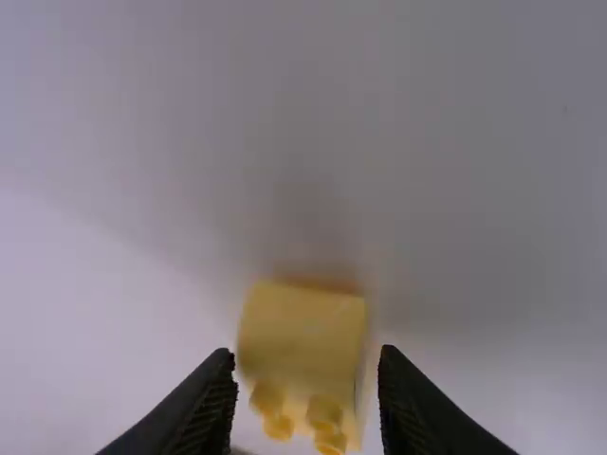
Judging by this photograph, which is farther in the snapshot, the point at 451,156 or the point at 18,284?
the point at 18,284

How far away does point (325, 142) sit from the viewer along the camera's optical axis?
7.6 cm

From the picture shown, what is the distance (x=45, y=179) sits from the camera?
106 mm

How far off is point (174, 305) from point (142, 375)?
0.203 ft

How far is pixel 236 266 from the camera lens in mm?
105

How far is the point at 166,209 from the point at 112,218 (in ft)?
0.068

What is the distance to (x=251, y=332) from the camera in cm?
9.8

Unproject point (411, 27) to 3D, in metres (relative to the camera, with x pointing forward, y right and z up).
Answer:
(0.060, 0.017, 0.033)

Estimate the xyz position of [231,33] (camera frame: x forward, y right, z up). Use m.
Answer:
(0.068, -0.013, 0.037)

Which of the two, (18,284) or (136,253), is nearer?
(136,253)

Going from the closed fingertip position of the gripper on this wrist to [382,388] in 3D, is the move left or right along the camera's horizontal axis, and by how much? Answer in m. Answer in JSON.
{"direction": "right", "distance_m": 0.018}

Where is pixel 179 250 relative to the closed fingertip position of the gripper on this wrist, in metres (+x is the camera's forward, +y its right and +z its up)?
(0.013, -0.037, 0.029)

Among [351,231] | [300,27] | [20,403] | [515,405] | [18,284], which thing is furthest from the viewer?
[20,403]

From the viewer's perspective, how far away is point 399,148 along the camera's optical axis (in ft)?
0.238

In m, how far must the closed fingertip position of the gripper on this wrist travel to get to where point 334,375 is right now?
0.008

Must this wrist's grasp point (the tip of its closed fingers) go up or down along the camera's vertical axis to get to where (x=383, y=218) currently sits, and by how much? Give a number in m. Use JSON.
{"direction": "up", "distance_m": 0.038}

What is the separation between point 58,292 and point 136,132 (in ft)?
0.295

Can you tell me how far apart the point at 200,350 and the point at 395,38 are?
0.120m

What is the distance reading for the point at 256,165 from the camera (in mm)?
84

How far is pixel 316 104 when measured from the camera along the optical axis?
0.072 metres

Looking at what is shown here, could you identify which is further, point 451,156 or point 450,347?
point 450,347

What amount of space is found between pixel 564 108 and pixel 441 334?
2.42 inches

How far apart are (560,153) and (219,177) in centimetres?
6.9

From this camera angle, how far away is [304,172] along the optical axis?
8.1 cm

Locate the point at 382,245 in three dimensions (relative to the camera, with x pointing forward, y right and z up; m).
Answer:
(0.087, 0.018, -0.003)

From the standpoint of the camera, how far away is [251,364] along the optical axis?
0.096m

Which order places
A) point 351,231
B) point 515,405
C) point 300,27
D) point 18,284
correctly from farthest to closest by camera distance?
point 18,284 > point 515,405 > point 351,231 > point 300,27
